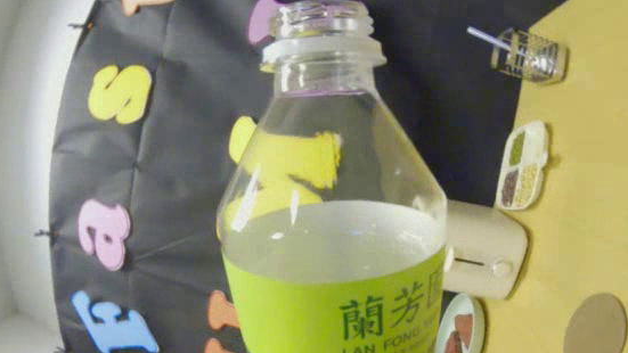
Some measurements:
Which is at a greater distance from the camera, the round brown coaster at pixel <595, 336> or the cream-coloured box at pixel <488, 249>?
[A] the cream-coloured box [B] the round brown coaster
[A]
Please report the distance between the lens and the surface at <555, 235>.
[A] 2038 millimeters [B] 439 millimeters [C] 204 millimeters [D] 946 millimeters
[B]
Depth reading at the surface at <89, 99>?
[A] 455 millimeters [B] 988 millimeters [C] 210 millimeters
[B]
